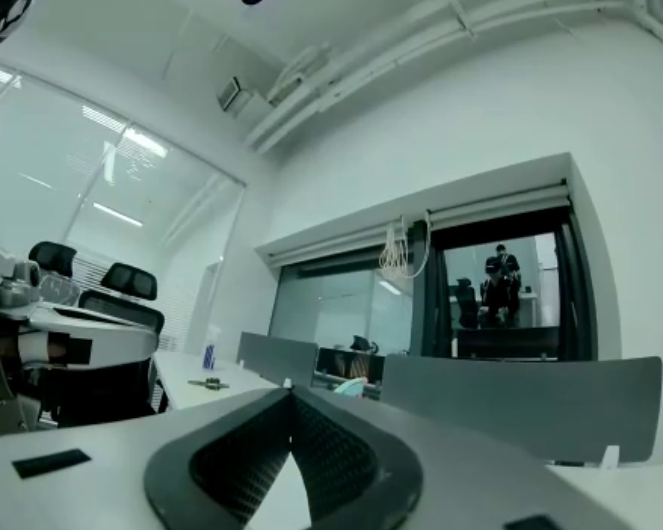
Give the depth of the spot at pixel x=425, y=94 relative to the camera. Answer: Approximately 1.29m
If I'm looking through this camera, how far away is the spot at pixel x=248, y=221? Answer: Approximately 1.97m
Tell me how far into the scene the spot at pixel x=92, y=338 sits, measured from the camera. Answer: Approximately 0.09m
